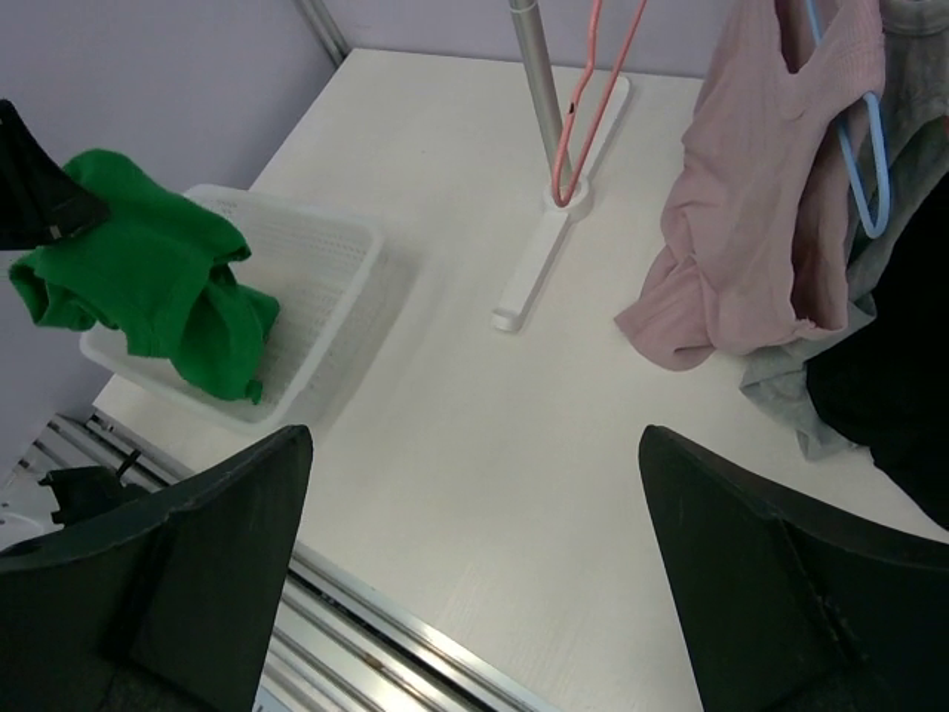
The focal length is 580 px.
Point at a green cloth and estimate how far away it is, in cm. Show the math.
Location: (146, 275)
Endpoints: (129, 350), (189, 200)
Span in the image = √((189 − 129)² + (350 − 200)²) = 162 px
True span ≈ 15.3 cm
Distance = focal length × true span ÷ span in the image = 580 × 15.3 ÷ 162 = 54.8 cm
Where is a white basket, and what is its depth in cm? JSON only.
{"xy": [318, 260], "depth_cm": 74.0}
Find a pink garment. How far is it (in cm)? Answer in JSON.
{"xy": [749, 270], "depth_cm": 45.0}
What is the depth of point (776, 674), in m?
0.082
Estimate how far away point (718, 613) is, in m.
0.102
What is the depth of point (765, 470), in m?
0.501
